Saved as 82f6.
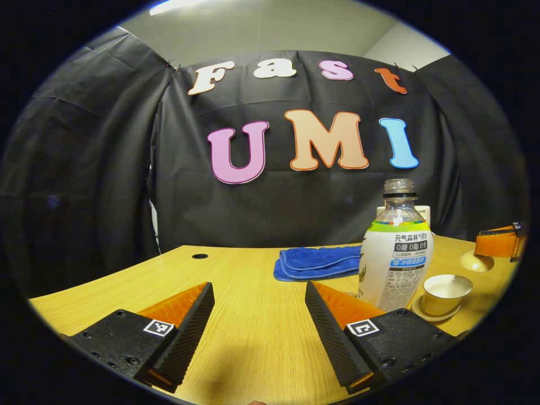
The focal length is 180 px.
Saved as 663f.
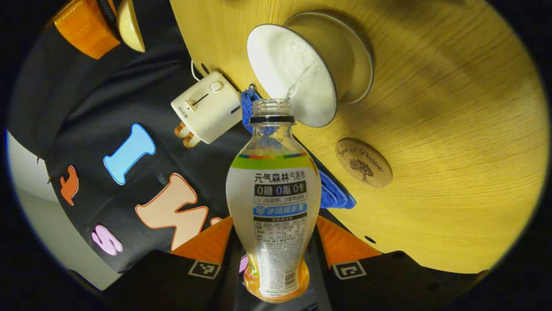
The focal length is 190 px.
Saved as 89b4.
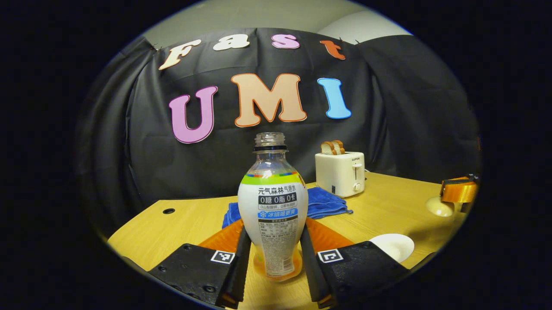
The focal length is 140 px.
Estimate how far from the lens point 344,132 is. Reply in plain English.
Point 344,132 is at a depth of 68.0 centimeters.
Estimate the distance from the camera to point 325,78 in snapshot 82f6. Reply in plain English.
Point 325,78 in snapshot 82f6 is at a depth of 75.4 centimeters.
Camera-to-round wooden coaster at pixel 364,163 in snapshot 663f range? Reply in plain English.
The round wooden coaster at pixel 364,163 in snapshot 663f has a depth from the camera of 19.8 centimeters.
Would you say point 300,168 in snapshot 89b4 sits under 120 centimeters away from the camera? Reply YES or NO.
YES.
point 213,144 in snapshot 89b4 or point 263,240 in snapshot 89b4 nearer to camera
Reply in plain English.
Comparing how far point 213,144 in snapshot 89b4 and point 263,240 in snapshot 89b4 are from the camera, the nearer is point 263,240 in snapshot 89b4.
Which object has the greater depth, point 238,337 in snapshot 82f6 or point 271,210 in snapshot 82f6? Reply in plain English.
In terms of distance to the camera, between point 238,337 in snapshot 82f6 and point 271,210 in snapshot 82f6 the larger belongs to point 271,210 in snapshot 82f6.
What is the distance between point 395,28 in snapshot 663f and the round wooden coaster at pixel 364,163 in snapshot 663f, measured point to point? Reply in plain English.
Measured point to point, point 395,28 in snapshot 663f and the round wooden coaster at pixel 364,163 in snapshot 663f are 16.8 centimeters apart.
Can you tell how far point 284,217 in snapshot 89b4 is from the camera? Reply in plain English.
Point 284,217 in snapshot 89b4 lies at roughly 9.1 centimeters from the camera.
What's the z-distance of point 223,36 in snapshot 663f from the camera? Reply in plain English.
Point 223,36 in snapshot 663f sits 24.2 centimeters from the camera.
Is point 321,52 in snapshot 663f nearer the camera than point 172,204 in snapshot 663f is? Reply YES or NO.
YES.
